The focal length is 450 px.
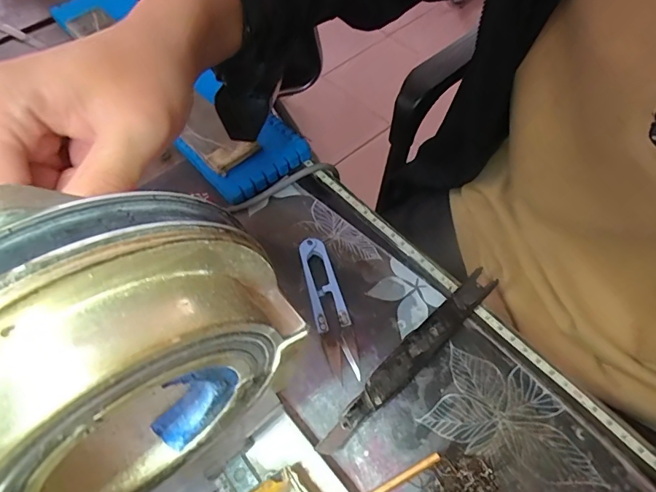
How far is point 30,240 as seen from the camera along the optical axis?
0.105 metres

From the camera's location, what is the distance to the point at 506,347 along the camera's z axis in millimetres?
297

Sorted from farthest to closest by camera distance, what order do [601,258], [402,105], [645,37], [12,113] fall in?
[402,105], [601,258], [645,37], [12,113]

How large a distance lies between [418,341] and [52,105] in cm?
22.6

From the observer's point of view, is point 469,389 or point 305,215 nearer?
point 469,389

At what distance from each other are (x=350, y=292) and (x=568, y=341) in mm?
209

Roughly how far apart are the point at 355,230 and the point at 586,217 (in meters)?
0.185

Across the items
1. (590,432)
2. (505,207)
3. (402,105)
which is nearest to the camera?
(590,432)

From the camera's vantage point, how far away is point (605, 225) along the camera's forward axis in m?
0.349

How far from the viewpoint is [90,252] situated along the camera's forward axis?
10.3 cm

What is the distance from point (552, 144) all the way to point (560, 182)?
1.36 inches

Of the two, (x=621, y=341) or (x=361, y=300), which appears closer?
(x=361, y=300)

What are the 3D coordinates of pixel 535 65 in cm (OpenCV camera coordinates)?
(14.7, -12.9, 32.3)

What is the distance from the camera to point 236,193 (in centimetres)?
35.9

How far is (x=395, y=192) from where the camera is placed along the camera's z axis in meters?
0.555

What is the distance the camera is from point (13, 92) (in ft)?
0.501

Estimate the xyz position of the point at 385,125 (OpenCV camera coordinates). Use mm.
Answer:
(168, -350, 1320)

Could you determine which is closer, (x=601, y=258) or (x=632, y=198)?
(x=632, y=198)

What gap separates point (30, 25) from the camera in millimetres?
478

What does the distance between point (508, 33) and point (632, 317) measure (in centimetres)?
24.2

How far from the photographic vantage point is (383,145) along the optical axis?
1.268m

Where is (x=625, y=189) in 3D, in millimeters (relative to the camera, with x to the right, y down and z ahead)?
(203, -39, 311)

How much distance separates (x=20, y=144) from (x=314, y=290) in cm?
20.3
